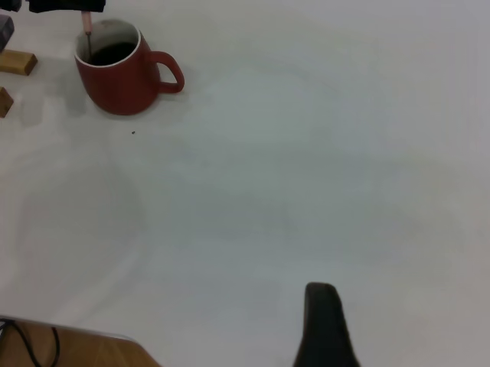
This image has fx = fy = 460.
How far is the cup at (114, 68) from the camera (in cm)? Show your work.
True span ~ 9.3 cm
Opposite edges: (83, 86), (151, 49)
Span in the image = sqrt((151 - 83)**2 + (86 - 49)**2) = 77 px
Depth = focal length * true span / span in the image = 460 * 9.3 / 77 = 55.6 cm
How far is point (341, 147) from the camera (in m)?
0.57
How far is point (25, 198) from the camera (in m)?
0.55
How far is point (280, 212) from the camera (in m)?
0.53
